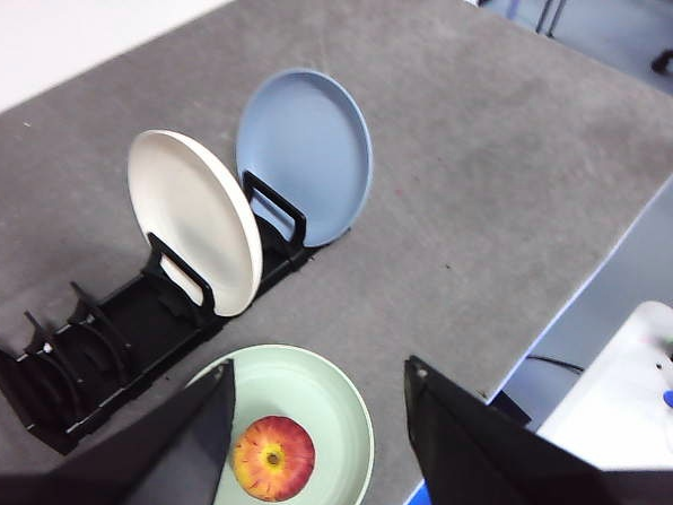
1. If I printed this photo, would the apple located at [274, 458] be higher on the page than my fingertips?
Nope
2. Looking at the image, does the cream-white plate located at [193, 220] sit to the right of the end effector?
Nope
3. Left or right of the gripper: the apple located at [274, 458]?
Left
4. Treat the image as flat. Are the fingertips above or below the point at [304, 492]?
Above
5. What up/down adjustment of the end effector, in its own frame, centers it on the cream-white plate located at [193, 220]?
6.9 cm down
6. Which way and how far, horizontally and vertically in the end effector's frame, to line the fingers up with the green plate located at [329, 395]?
0.9 cm right, 23.1 cm down
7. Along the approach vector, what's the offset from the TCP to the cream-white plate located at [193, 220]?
41.9 cm
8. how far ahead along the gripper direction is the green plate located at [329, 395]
33.2 cm
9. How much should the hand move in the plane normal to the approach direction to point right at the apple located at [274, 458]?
3.8 cm left, 22.4 cm down
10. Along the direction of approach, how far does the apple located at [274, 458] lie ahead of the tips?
23.3 cm
